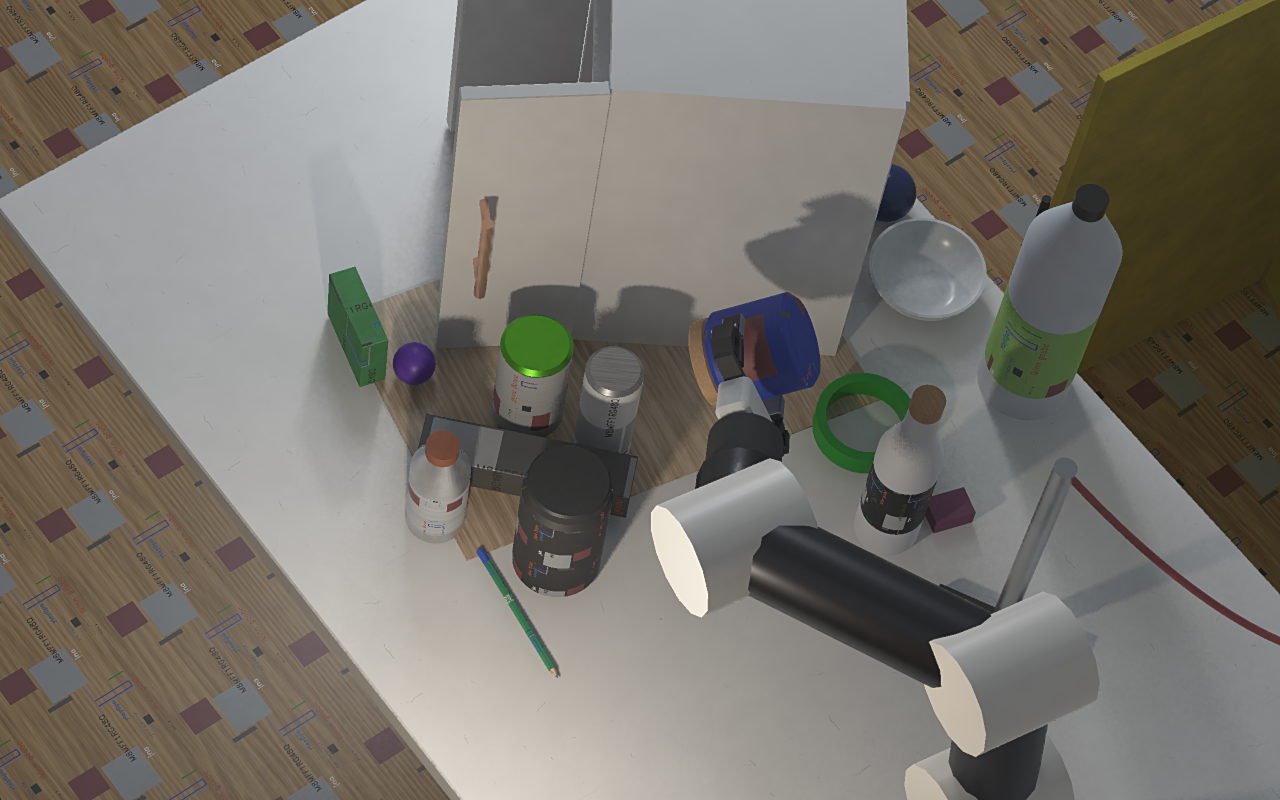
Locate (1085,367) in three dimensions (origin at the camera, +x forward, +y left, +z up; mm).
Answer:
(4423, -561, 41)

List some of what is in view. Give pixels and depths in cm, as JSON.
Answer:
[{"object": "pencil", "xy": [517, 611], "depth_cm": 313.7}]

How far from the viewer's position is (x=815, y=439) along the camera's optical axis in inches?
128.52

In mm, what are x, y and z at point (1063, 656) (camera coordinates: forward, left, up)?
(2763, -333, -202)

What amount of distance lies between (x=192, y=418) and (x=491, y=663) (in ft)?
1.20

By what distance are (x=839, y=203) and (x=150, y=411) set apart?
0.67 metres

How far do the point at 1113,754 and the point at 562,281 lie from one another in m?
0.65

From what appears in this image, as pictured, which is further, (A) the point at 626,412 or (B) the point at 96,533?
(B) the point at 96,533

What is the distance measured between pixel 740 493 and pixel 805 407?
0.45 m

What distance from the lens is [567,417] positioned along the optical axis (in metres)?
3.25

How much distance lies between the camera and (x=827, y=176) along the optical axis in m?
3.06

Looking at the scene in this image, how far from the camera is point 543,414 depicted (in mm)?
3194

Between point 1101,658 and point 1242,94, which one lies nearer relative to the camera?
point 1101,658

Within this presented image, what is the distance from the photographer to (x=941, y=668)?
2.78 meters

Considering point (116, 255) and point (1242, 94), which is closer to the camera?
point (116, 255)

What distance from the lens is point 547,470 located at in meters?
3.05

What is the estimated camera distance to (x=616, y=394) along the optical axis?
3.12 metres

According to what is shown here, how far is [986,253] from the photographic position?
450.9 centimetres
